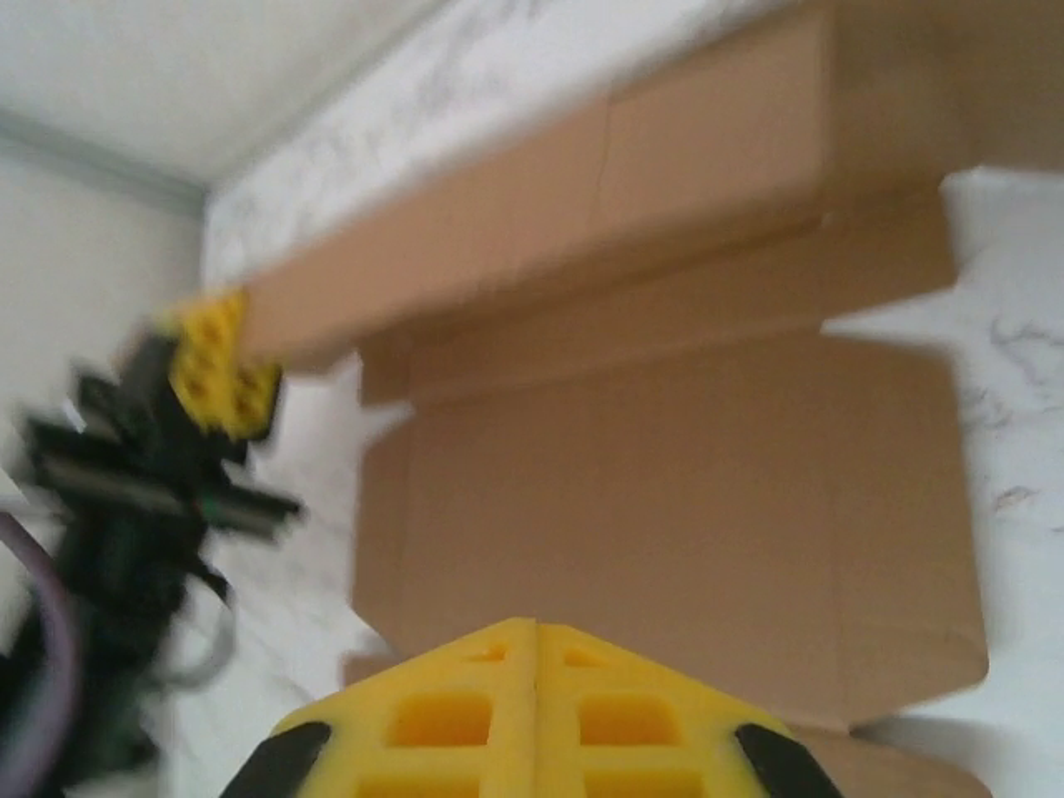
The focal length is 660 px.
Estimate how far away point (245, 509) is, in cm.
26.4
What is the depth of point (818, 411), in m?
0.28
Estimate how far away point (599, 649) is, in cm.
8.2
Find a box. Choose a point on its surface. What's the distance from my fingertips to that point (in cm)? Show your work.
Where the fingertips would meet: at (535, 657), depth ~ 9.3 cm
Box: at (640, 458), depth ~ 32.9 cm
Ahead = object depth - fingertip depth = 32.9 - 9.3 = 23.6 cm
Right of the fingertips ~ 5.4 cm
Down from the fingertips ~ -0.9 cm
Total distance = sqrt(ahead**2 + right**2 + down**2) = sqrt(23.6**2 + 5.4**2 + (-0.9)**2) = 24.2 cm
